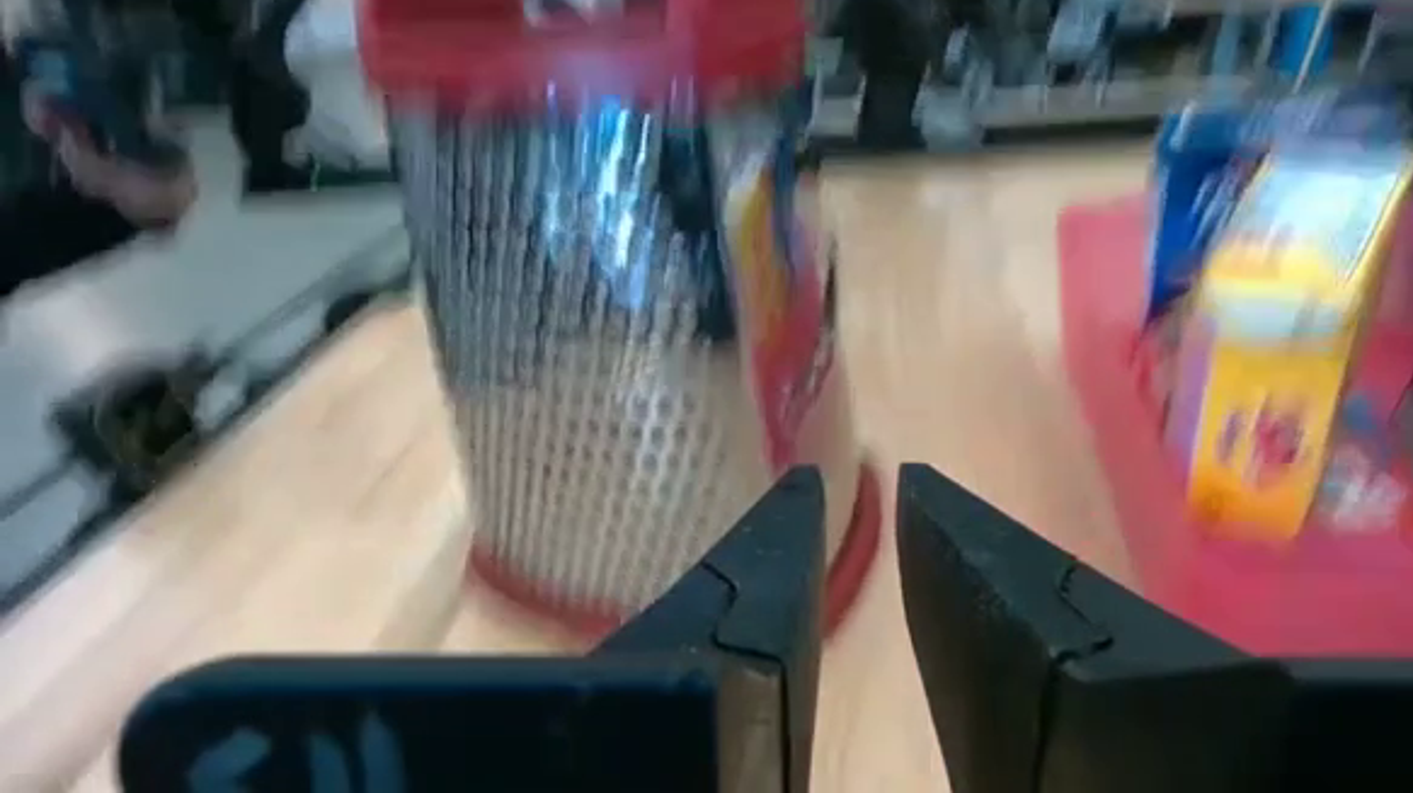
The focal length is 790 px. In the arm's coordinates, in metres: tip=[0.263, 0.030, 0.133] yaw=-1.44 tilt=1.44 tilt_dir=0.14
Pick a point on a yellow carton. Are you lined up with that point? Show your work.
Yellow carton: pixel (1295, 267)
Spot straight below the gripper: below the image
Error right in the image ≈ 0.119 m
Error up in the image ≈ 0.098 m
Image right, in the arm's axes = (cos(yaw), sin(yaw)) = (cos(-1.44), sin(-1.44)) = (0.130, -0.991)
Image up, in the arm's axes = (-sin(yaw), cos(yaw)) = (0.991, 0.130)
Move = error right × image right + error up × image up = 0.119 × (0.130, -0.991) + 0.098 × (0.991, 0.130) = (0.113, -0.105) m
Target = tip + move = (0.263, 0.030) + (0.113, -0.105) = (0.376, -0.075) m
Distance to move = √(0.113² + (-0.105)²) = 0.154 m
Lined up (within 0.02 m)? 0.154 ≥ 0.02, so no
